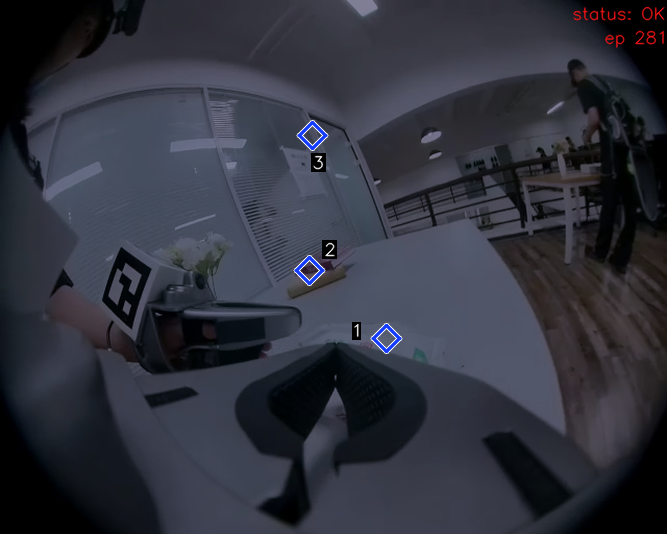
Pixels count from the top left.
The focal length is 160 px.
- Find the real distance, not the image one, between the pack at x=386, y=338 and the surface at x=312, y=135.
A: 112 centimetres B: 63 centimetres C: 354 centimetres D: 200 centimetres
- D
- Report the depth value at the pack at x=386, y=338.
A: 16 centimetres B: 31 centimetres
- A
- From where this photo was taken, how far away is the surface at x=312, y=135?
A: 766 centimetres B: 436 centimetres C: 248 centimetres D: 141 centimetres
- D
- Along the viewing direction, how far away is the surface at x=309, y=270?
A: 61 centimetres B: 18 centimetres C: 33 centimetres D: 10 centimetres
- A
